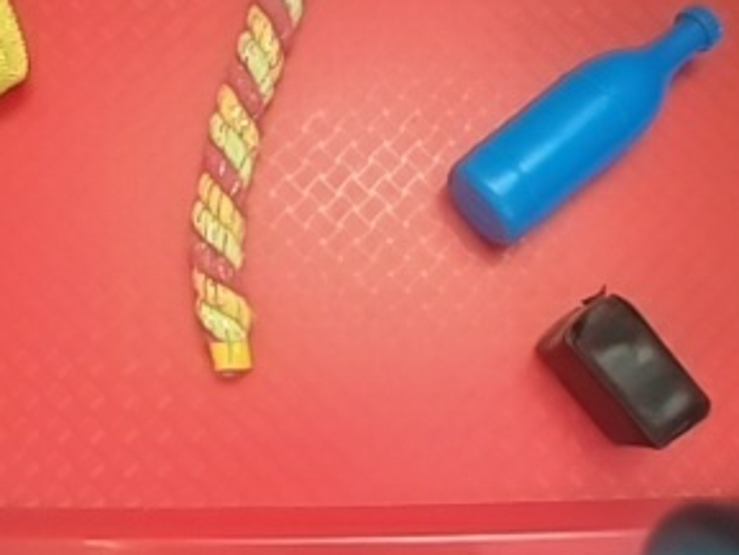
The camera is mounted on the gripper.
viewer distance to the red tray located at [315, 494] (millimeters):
283
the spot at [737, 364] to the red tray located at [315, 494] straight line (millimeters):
156
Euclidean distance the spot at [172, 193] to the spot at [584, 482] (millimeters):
174
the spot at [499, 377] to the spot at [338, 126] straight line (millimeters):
104
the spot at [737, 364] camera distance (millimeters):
302
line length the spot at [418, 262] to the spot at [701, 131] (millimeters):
117
